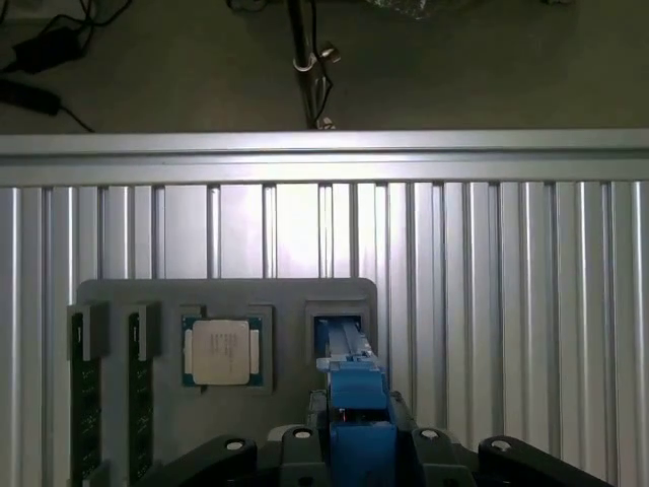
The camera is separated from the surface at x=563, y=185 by 28.3 cm.
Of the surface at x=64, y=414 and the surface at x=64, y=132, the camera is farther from the surface at x=64, y=132.
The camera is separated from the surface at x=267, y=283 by 27.1 cm.
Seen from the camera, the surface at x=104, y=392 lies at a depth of 26.9 cm.
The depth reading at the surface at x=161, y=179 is 28.1 cm.
